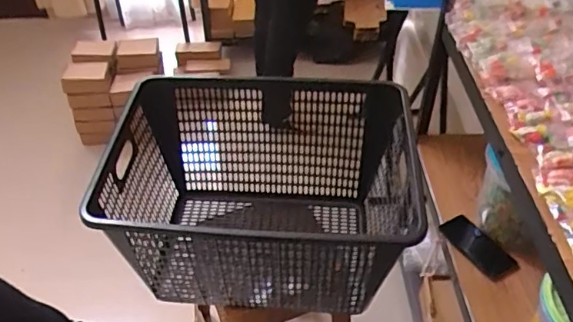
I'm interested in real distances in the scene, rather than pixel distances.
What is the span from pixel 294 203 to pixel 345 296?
0.338 metres

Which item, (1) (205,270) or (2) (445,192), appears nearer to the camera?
(1) (205,270)

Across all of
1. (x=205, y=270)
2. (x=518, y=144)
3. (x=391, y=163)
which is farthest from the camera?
(x=391, y=163)

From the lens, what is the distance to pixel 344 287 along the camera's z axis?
3.171 feet

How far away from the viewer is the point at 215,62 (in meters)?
2.282

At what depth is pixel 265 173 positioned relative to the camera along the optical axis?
4.178ft

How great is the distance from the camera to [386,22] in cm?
223.4

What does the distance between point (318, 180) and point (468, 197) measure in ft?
1.199

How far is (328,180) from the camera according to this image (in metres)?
1.265

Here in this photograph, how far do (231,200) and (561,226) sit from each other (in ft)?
2.416

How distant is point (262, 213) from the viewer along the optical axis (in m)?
1.291

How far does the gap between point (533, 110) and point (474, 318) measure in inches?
17.59

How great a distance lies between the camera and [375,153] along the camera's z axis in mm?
1197

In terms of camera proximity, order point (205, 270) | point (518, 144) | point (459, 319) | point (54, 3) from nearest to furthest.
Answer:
point (518, 144) → point (205, 270) → point (459, 319) → point (54, 3)

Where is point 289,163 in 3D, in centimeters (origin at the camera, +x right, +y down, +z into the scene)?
(0.6, 0.6, 125.2)

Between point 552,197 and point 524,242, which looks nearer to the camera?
point 552,197

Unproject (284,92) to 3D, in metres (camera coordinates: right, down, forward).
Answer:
(-0.004, -0.141, 1.131)

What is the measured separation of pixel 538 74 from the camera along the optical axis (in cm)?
98.7

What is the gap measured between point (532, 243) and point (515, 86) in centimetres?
32.5

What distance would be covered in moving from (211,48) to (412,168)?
1.459m

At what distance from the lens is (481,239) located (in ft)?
3.927

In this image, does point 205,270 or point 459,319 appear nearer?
point 205,270

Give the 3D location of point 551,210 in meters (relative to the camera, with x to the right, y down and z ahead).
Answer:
(0.371, 0.070, 0.783)
